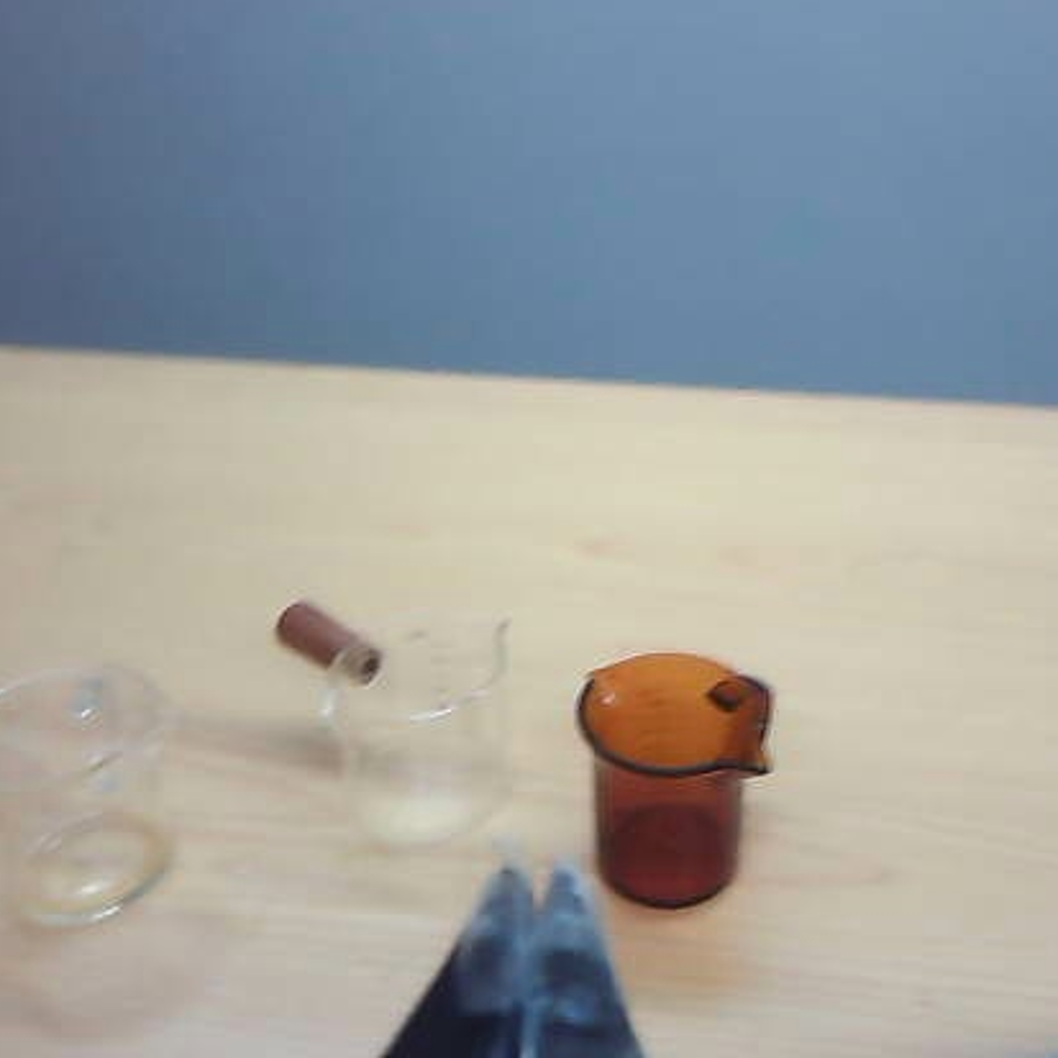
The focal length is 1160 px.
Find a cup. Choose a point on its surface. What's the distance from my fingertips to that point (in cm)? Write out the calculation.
Where the fingertips would meet: pixel (541, 893), depth ~ 9.6 cm
Cup: pixel (416, 713), depth ~ 45.2 cm
Ahead = object depth - fingertip depth = 45.2 - 9.6 = 35.6 cm
Right of the fingertips ~ -8.2 cm
Down from the fingertips ~ 6.9 cm
Distance = sqrt(ahead**2 + right**2 + down**2) = sqrt(35.6**2 + (-8.2)**2 + 6.9**2) = 37.2 cm
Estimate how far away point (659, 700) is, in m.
0.389
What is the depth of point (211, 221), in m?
1.722
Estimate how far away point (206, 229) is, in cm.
172.9
